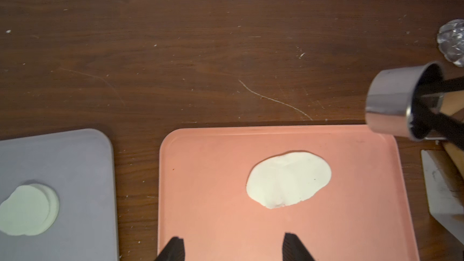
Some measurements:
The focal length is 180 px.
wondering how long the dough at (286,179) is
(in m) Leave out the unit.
0.141
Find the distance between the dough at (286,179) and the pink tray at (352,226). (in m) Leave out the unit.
0.121
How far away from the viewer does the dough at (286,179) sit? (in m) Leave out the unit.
0.284
